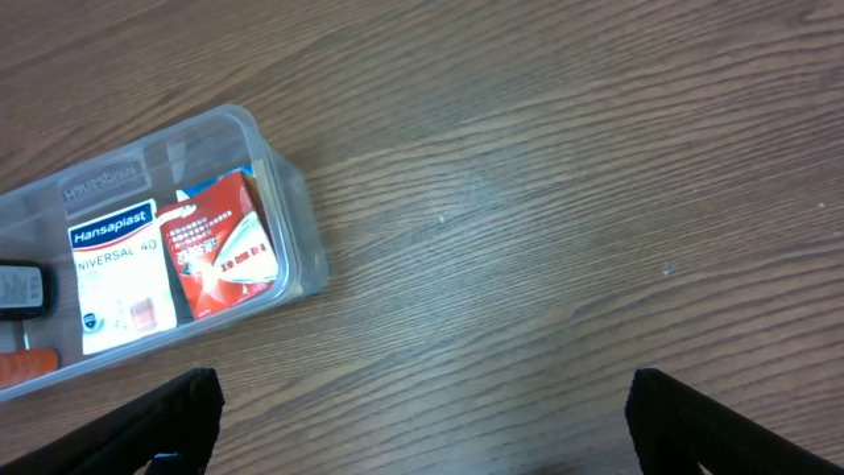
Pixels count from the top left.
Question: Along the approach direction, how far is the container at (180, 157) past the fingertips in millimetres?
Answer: ~229 millimeters

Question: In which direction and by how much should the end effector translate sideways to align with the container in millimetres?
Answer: 174 millimeters to the left

